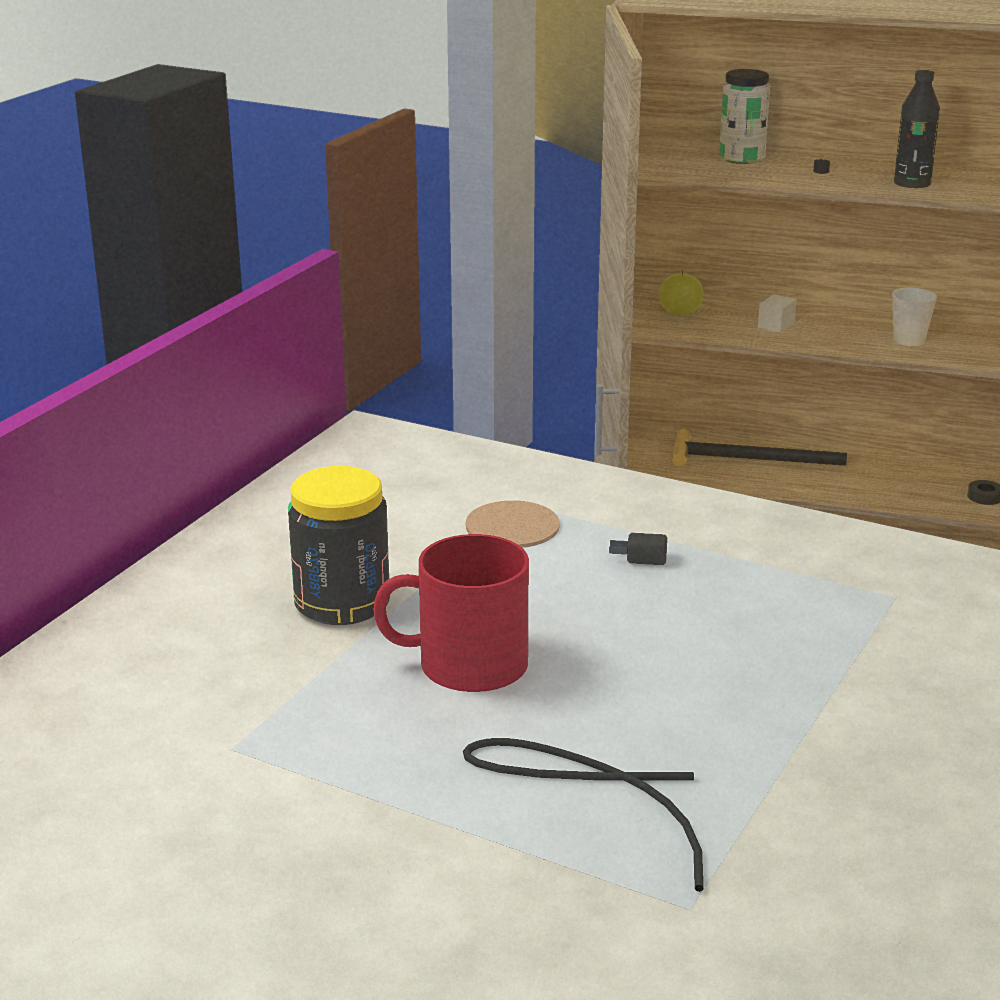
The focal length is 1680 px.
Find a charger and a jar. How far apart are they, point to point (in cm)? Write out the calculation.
Charger: pixel (642, 548), depth ≈ 150.2 cm
Jar: pixel (338, 544), depth ≈ 138.1 cm
Gap across the image ≈ 26.0 cm
Depth gap = 150.2 - 138.1 = 12.1 cm
Distance = sqrt(gap across the image^2 + depth gap^2) = sqrt(26.0^2 + 12.1^2) = 28.7 cm
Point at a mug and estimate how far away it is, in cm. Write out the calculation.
Position in the image: (467, 618)
Edges: (374, 613), (528, 613)
Span in the image = 528 - 374 = 154 px
Actual span ≈ 12.3 cm
Depth = focal length * actual span / span in the image = 1680 * 12.3 / 154 = 134.2 cm
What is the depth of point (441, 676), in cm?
133.6
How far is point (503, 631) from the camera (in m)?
1.315
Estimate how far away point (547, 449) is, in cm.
390.0
